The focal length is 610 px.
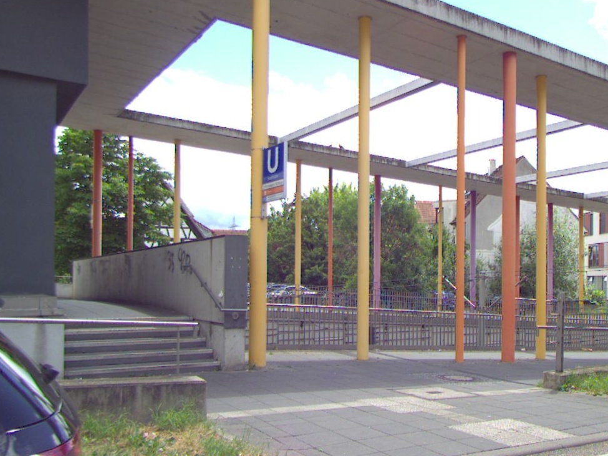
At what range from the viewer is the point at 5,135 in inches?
366

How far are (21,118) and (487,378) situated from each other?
25.4 feet

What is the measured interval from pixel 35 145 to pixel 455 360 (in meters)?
7.99

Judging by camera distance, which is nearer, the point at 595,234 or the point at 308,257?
the point at 308,257

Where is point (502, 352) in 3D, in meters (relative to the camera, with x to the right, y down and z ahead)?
(4.20, 2.52, 12.54)

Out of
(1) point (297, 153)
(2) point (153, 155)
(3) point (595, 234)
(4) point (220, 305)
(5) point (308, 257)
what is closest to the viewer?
(4) point (220, 305)

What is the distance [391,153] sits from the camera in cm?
2489

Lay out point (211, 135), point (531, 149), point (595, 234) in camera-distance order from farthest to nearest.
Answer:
1. point (595, 234)
2. point (211, 135)
3. point (531, 149)

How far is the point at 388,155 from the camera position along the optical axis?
81.2ft

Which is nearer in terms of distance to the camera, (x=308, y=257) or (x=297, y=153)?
(x=297, y=153)

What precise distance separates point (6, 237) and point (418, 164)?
18.9 m

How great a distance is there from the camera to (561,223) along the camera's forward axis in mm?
54386

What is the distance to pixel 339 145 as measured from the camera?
23.6 meters

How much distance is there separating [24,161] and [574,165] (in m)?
21.4

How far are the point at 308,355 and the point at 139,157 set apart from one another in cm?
2329

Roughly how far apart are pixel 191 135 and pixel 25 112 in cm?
1292

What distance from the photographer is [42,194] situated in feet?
31.1

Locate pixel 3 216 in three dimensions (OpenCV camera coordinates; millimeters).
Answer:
(-4253, -130, 9178)

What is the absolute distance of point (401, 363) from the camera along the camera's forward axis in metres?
10.3

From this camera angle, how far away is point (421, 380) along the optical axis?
8.68 meters

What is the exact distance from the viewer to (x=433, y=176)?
2803 cm

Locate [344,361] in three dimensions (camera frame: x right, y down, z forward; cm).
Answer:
(70, 220, 1036)
